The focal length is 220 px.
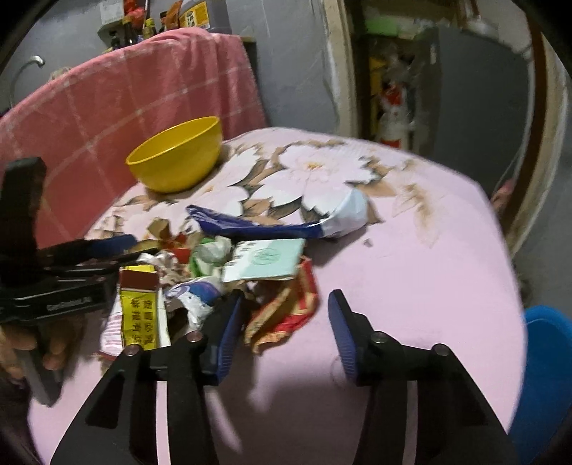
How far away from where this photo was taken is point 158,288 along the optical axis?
10.2cm

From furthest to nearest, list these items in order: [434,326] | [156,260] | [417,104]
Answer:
[417,104] > [156,260] > [434,326]

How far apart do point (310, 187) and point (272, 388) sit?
153mm

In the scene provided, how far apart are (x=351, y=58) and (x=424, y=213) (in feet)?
1.854

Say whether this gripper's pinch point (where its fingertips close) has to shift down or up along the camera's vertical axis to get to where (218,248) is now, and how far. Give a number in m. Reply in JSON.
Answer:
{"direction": "up", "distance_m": 0.030}

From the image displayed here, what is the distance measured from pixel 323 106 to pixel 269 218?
0.515 meters

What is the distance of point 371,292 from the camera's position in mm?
116

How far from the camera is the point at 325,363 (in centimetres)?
9.5

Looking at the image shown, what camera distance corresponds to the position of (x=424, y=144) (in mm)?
900

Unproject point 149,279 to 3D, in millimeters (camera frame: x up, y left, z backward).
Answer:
(-22, 71, -100)

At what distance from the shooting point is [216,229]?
147 millimetres

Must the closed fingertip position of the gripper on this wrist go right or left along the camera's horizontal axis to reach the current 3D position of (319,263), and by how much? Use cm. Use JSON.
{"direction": "right", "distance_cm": 2.2}

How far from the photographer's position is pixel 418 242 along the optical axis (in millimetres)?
125

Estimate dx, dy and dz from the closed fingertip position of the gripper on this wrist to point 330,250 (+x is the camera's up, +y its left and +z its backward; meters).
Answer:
(0.029, -0.030, -0.017)

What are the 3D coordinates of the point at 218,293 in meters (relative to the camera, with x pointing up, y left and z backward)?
(-0.029, 0.034, -0.109)

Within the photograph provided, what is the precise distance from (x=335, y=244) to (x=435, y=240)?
0.231ft

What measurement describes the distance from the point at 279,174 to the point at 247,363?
6.52 inches

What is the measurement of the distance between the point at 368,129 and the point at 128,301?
4.993ft

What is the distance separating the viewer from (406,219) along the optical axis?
0.138 m

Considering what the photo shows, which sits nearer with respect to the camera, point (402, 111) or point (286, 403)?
point (286, 403)

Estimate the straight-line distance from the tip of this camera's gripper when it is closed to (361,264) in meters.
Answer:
0.051

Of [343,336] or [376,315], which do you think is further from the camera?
[376,315]

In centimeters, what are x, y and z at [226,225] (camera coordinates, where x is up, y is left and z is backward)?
(0.9, 3.9, -14.8)

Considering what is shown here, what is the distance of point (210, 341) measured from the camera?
0.242 feet

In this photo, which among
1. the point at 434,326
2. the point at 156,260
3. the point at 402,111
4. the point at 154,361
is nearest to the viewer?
the point at 154,361

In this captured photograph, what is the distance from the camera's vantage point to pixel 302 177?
0.193 meters

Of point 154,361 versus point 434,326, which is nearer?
point 154,361
